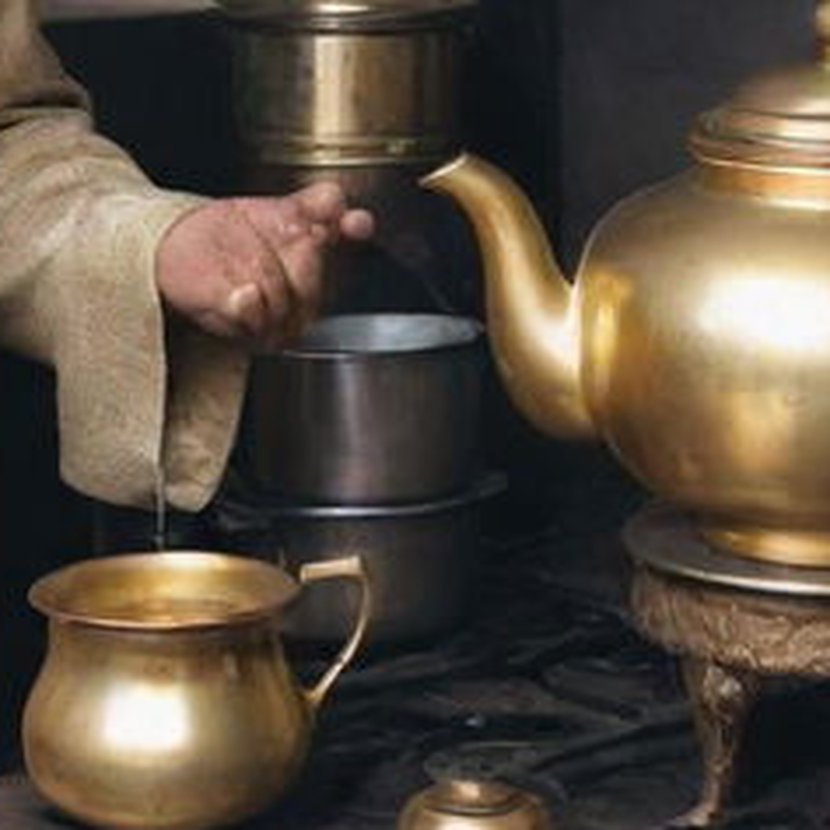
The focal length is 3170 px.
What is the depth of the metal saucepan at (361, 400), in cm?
192.4
